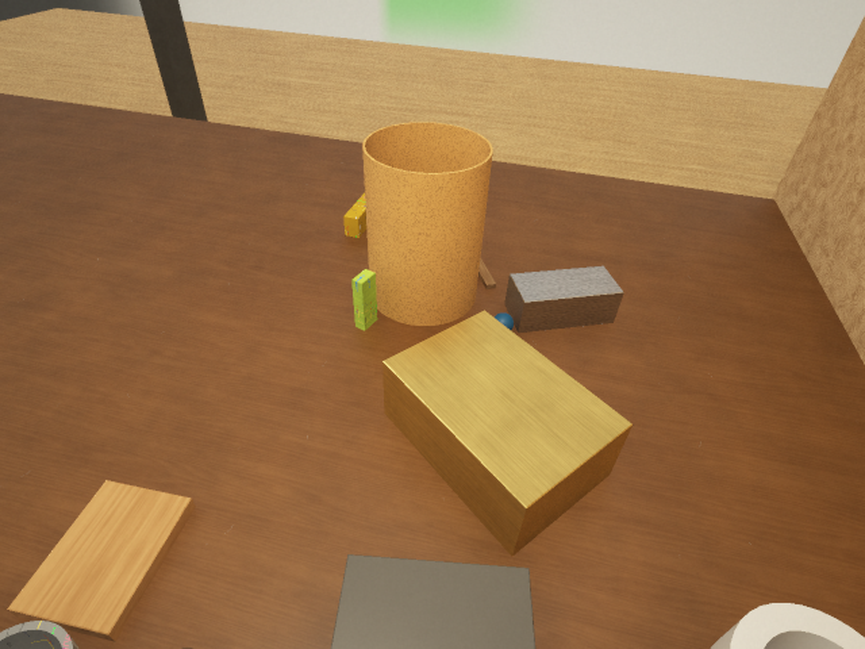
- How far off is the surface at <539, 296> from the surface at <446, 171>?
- 0.189 meters
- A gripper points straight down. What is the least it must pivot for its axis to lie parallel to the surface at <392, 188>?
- 0°
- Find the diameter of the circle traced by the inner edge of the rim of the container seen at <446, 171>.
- 0.131 meters
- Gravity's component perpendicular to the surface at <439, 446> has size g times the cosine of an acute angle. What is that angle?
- 90°
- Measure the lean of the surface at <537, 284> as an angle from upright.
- 90°
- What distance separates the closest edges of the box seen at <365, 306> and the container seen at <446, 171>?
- 0.012 meters
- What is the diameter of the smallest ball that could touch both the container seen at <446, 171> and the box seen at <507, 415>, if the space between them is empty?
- 0.072 meters
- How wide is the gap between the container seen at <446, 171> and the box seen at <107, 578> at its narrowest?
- 0.289 meters
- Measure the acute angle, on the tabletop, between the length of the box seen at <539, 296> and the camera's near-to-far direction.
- 77°
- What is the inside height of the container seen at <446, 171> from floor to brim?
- 0.187 meters
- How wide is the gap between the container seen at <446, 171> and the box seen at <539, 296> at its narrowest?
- 0.037 meters
